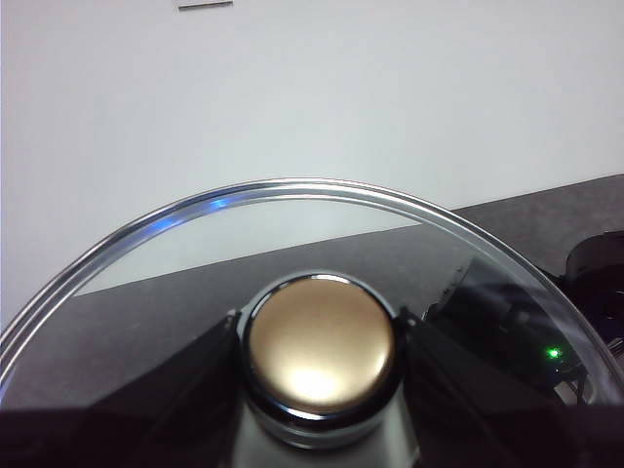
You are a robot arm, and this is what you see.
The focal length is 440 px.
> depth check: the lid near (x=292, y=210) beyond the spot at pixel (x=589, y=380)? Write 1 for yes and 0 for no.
1
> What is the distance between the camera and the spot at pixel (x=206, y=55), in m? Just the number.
0.754
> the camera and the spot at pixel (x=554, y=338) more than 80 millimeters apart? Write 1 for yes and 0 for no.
1
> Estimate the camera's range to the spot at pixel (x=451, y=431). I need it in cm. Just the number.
8.7
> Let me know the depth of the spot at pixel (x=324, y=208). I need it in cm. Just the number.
93.7
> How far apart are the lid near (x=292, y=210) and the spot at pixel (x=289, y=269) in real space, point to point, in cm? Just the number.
13.0
